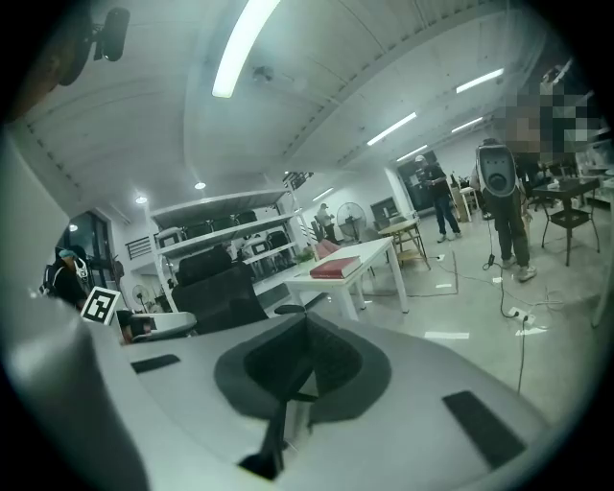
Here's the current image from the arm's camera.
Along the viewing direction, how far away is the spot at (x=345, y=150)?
343.1 cm from the camera.
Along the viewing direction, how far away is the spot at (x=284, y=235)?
212.9 cm from the camera.
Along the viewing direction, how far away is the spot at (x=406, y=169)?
469.6 cm from the camera.
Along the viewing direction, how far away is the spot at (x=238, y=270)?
93.0 cm from the camera.
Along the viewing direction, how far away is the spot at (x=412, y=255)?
176.2 cm from the camera.
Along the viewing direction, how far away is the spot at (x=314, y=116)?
194.9 cm from the camera.
